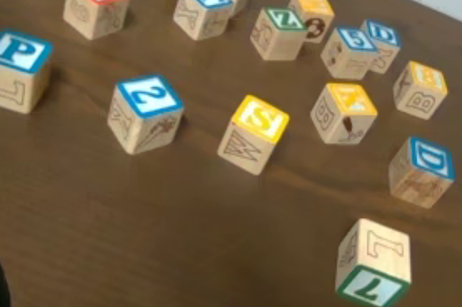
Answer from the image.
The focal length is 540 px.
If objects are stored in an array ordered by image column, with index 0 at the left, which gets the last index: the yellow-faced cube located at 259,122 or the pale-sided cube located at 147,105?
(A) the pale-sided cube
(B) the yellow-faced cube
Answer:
B
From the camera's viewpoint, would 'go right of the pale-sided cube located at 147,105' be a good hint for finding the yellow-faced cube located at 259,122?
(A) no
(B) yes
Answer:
B
